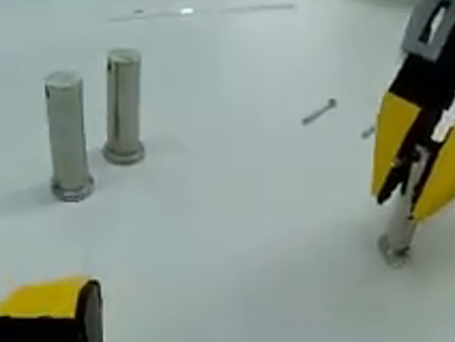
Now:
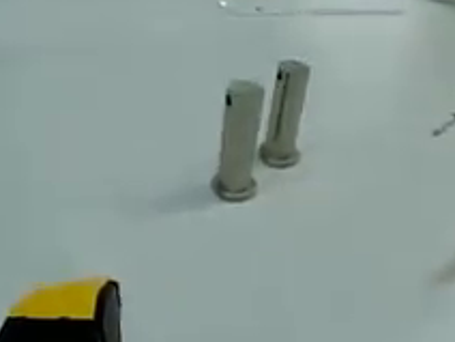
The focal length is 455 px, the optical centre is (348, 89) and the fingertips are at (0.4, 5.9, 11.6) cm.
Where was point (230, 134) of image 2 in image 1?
[56, 129]
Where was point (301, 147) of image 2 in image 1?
[146, 142]
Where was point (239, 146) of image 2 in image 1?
[66, 142]
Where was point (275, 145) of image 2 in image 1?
[117, 141]
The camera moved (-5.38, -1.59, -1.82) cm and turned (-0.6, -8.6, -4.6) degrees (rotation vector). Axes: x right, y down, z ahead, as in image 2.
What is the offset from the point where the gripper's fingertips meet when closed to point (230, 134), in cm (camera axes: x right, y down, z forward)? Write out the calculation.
Same point in image 1: (56, 129)
Lens distortion: too large to triangulate
Depth ≈ 22.7 cm
Right of the camera = (x − centre x) × depth ÷ focal length = (230 − 348) × 22.7 ÷ 455 = -5.9 cm
Down from the camera = (y − centre y) × depth ÷ focal length = (134 − 89) × 22.7 ÷ 455 = 2.2 cm
From the fingertips = (right, down, depth) − fingertips = (-5.9, 2.2, 22.7) − (0.4, 5.9, 11.6) = (-6.3, -3.7, 11.1) cm
Between the fingers? no
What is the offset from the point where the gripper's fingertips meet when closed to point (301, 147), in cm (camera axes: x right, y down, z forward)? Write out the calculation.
Same point in image 1: (146, 142)
Lens distortion: too large to triangulate
Depth ≈ 30.5 cm
Right of the camera = (x − centre x) × depth ÷ focal length = (301 − 348) × 30.5 ÷ 455 = -3.2 cm
Down from the camera = (y − centre y) × depth ÷ focal length = (147 − 89) × 30.5 ÷ 455 = 3.9 cm
From the fingertips = (right, down, depth) − fingertips = (-3.2, 3.9, 30.5) − (0.4, 5.9, 11.6) = (-3.6, -2.0, 18.9) cm
Between the fingers? no
